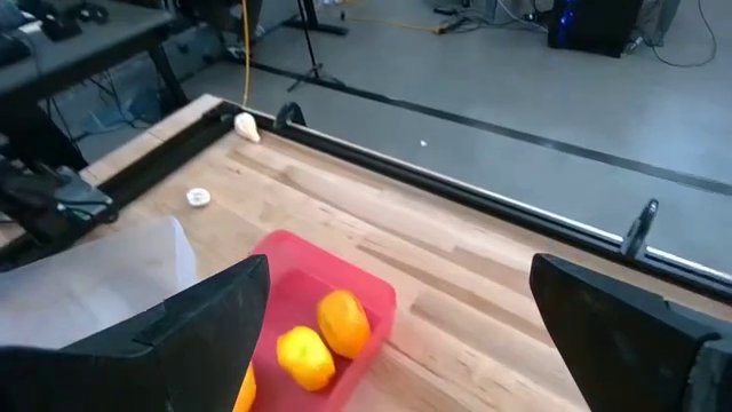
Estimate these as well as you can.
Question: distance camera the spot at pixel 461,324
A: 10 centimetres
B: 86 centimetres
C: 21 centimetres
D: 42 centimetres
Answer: D

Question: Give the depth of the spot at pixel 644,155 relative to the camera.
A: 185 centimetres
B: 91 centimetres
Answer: A

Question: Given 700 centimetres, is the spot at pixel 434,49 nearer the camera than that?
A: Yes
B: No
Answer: A

